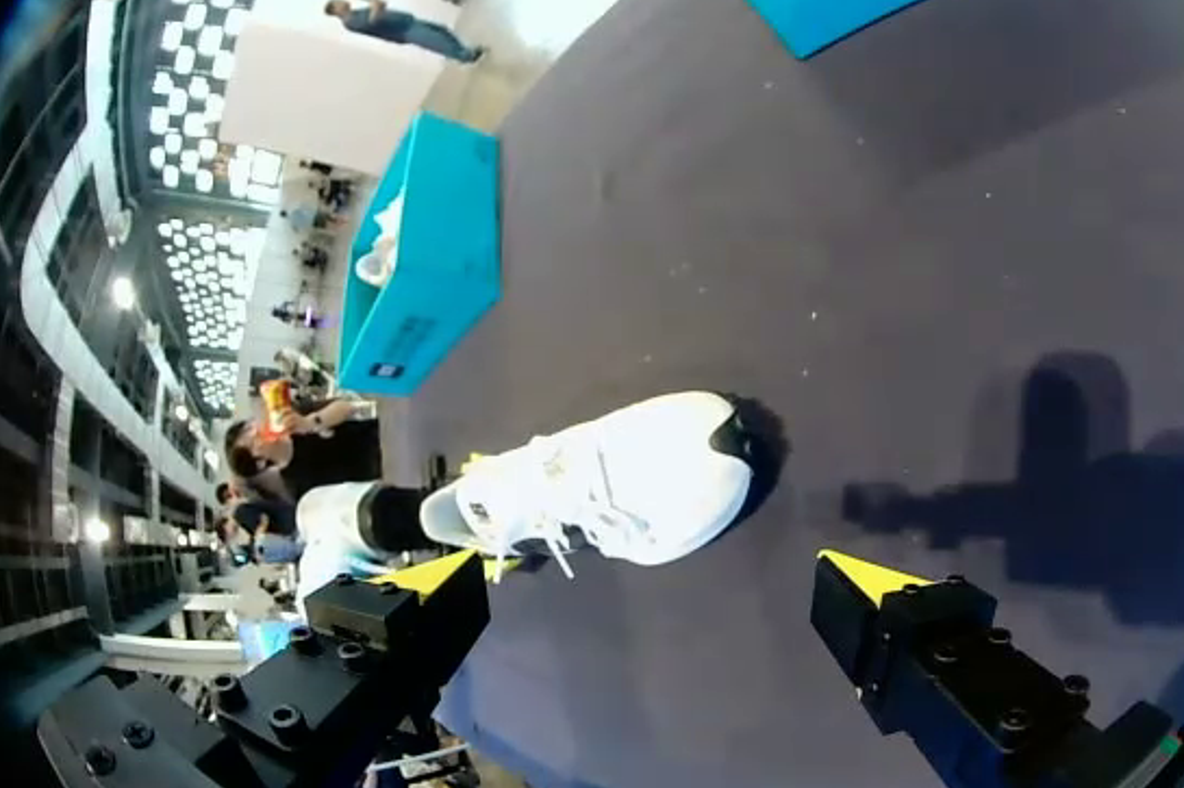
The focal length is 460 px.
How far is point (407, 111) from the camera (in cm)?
435.5
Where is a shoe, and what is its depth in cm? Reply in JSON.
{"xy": [609, 478], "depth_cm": 26.5}
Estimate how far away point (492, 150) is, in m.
0.594
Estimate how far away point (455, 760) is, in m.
2.304
